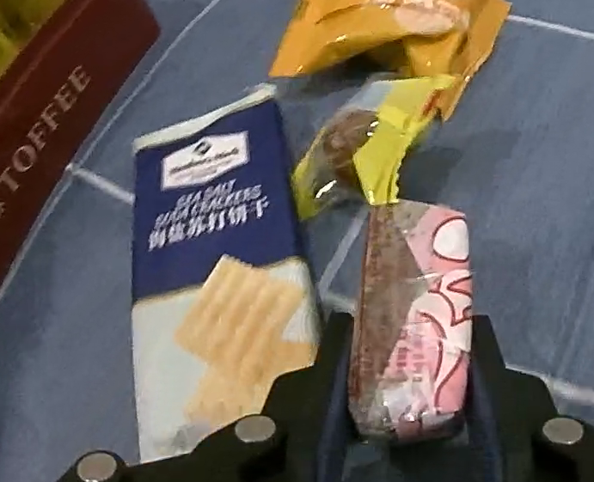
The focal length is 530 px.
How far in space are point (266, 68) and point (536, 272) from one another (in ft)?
0.42

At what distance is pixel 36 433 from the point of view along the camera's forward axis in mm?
155

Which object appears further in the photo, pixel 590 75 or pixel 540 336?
pixel 590 75

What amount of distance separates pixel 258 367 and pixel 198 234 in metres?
0.04

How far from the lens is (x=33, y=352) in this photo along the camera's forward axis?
17.0cm

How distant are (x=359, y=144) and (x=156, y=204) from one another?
0.07m

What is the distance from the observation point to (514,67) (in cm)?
16.4

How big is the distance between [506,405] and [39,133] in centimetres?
19.4

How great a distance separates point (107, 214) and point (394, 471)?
13.3 centimetres

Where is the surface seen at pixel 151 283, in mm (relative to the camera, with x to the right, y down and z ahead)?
(-42, 12, 147)

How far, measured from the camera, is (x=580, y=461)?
6.3cm

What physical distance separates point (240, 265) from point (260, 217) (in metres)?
0.01

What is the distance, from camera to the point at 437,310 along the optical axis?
98mm

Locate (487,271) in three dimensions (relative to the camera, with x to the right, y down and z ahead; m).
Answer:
(0.050, 0.009, 0.134)

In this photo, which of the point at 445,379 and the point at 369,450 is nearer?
the point at 445,379

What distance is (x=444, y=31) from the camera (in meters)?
0.15

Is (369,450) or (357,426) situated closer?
(357,426)

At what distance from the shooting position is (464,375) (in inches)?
3.68

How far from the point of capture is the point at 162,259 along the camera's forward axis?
150 mm

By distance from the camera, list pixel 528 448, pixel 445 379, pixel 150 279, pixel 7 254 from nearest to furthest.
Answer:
pixel 528 448 → pixel 445 379 → pixel 150 279 → pixel 7 254

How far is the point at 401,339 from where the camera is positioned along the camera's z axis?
97 mm

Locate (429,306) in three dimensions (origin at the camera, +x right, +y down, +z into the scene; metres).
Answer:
(0.025, 0.013, 0.099)

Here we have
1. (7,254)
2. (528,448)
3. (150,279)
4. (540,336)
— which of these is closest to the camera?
(528,448)
